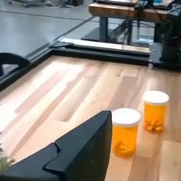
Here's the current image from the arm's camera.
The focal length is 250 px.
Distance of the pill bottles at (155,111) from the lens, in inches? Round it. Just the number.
17
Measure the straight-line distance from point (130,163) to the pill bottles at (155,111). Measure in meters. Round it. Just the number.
0.10
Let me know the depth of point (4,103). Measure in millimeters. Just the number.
563
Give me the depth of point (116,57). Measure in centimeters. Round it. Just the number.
77
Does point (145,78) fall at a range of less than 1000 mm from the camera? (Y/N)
Y
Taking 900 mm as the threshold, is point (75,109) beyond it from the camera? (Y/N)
N
